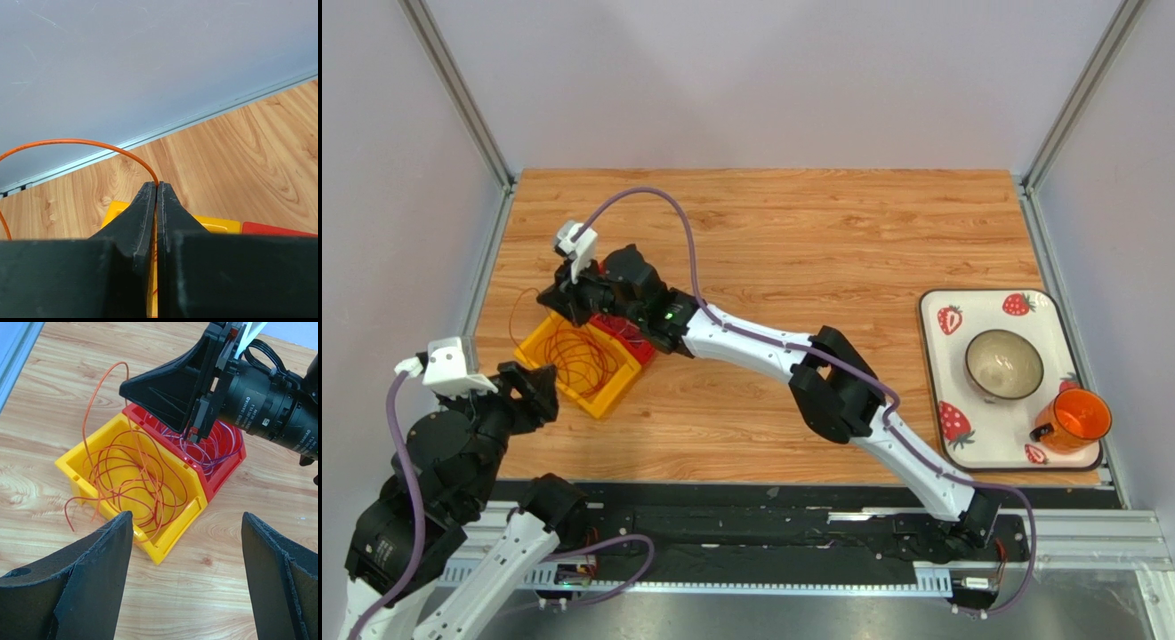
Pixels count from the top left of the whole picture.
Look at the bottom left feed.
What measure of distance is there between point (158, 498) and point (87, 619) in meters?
0.36

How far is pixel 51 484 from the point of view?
436 mm

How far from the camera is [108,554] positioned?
0.340ft

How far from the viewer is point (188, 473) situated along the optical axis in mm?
392

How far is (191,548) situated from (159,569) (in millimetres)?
55

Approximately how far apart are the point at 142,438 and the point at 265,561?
1.087ft

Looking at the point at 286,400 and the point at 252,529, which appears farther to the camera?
the point at 286,400

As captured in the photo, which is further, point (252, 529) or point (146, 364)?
point (146, 364)

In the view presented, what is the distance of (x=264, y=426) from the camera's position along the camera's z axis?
244mm

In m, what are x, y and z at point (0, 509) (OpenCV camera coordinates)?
(-0.213, 0.038, 0.409)

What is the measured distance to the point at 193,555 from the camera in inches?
16.56

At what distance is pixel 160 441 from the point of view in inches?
15.91

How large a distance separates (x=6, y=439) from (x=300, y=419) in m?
0.42

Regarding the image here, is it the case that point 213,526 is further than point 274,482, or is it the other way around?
point 274,482

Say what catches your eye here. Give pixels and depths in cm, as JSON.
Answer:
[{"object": "yellow bin", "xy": [177, 534], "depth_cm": 39.5}, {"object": "red bin", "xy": [227, 464], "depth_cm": 45.7}]

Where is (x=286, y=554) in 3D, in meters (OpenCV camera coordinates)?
(0.040, 0.023, 0.086)

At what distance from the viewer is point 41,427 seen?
477 millimetres

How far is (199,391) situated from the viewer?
24.7 cm
